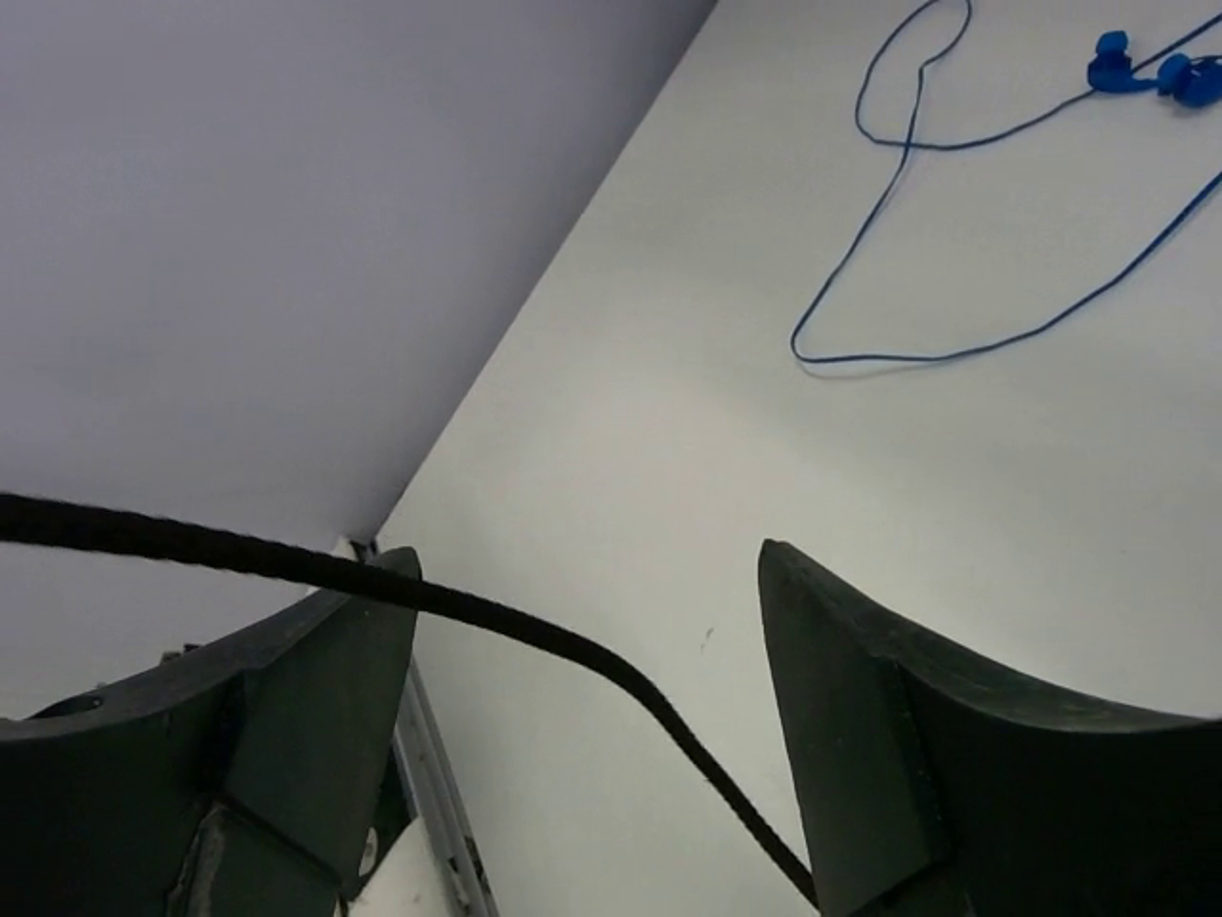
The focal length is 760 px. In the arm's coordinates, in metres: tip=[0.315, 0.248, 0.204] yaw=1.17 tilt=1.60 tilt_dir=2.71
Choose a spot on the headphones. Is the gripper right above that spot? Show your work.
Headphones: pixel (1186, 77)
Going straight down, the gripper lands at: (995, 787)
Error right in the picture ≈ 0.168 m
Error up in the picture ≈ 0.217 m
Picture right, in the arm's axes = (cos(yaw), sin(yaw)) = (cos(1.17), sin(1.17)) = (0.390, 0.921)
Picture up, in the arm's axes = (-sin(yaw), cos(yaw)) = (-0.921, 0.390)
Move = error right × picture right + error up × picture up = 0.168 × (0.390, 0.921) + 0.217 × (-0.921, 0.390) = (-0.134, 0.239) m
New position = tip + move = (0.315, 0.248) + (-0.134, 0.239) = (0.181, 0.487) m
Distance to move = √((-0.134)² + 0.239²) = 0.274 m
Lined up (within 0.02 m)? 0.274 ≥ 0.02, so no
